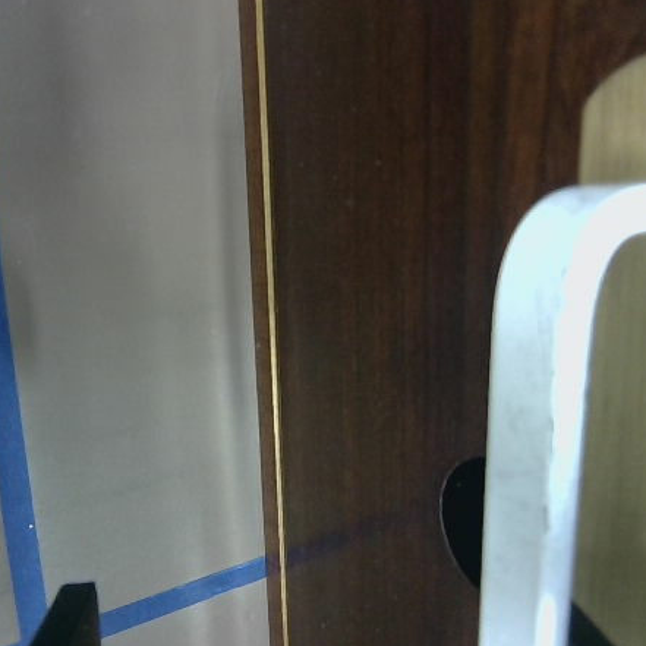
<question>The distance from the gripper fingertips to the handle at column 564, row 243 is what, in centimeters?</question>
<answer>10.1cm from the fingertips.</answer>
